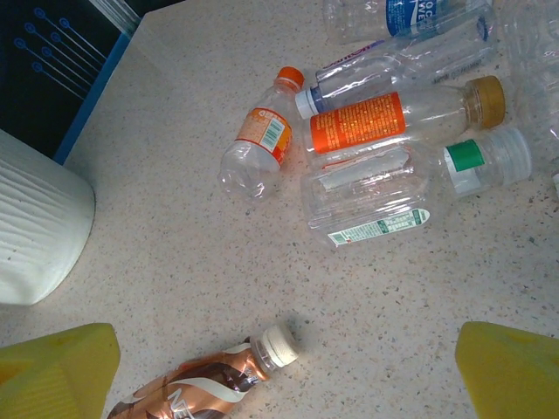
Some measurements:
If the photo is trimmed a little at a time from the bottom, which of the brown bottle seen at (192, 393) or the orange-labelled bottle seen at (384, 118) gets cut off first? the brown bottle
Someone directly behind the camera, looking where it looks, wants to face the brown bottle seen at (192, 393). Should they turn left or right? left
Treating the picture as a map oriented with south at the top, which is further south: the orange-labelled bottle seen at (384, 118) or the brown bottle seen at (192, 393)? the orange-labelled bottle
